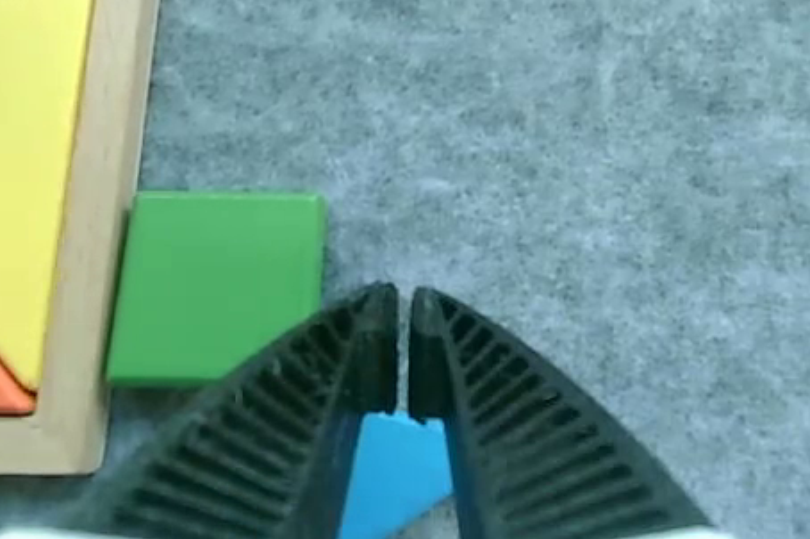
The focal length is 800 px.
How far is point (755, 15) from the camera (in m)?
0.17
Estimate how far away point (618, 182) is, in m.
0.16
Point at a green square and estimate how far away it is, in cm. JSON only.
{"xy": [216, 284], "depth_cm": 14.4}
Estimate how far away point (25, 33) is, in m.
0.16
